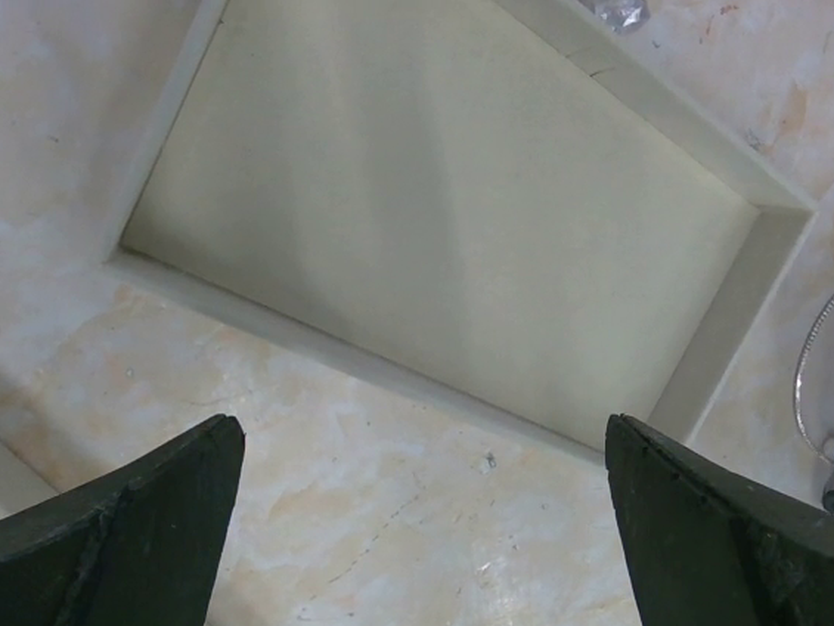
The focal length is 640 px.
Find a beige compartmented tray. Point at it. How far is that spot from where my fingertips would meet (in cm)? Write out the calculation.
Where the fingertips would meet: at (420, 433), depth ≈ 14.9 cm
Beige compartmented tray: at (443, 201), depth ≈ 22.2 cm
Ahead = object depth - fingertip depth = 22.2 - 14.9 = 7.3 cm
Right of the fingertips ≈ 0.8 cm
Down from the fingertips ≈ -7.1 cm
Total distance = √(ahead² + right² + down²) = √(7.3² + 0.8² + (-7.1)²) = 10.2 cm
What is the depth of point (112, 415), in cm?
20.7
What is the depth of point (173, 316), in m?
0.204
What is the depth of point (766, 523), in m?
0.083
